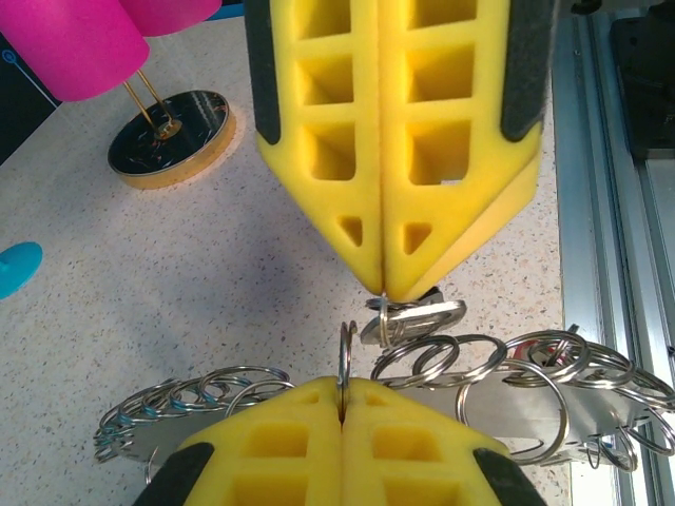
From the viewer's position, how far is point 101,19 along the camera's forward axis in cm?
28.3

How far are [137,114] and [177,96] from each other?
0.271 ft

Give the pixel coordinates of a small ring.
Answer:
(385, 323)

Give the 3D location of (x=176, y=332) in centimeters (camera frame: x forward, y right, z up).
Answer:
(33.3, -13.1, -6.5)

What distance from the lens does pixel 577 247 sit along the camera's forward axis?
0.972 feet

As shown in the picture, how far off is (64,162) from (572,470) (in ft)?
2.056

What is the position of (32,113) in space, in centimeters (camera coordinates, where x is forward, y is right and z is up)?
(61.1, -45.9, 20.9)

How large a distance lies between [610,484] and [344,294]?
19.4 centimetres

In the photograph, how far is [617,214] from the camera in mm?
304

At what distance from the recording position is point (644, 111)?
0.343m

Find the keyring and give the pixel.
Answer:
(506,385)

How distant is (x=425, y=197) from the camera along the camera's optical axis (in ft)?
0.224

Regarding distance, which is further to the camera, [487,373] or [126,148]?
[126,148]

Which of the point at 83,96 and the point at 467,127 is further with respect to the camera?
the point at 83,96

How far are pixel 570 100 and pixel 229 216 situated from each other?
34.2 cm

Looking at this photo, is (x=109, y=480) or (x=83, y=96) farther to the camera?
(x=83, y=96)

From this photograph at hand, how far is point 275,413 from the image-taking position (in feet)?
0.243

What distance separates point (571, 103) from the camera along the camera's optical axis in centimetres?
38.2

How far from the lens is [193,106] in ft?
1.637
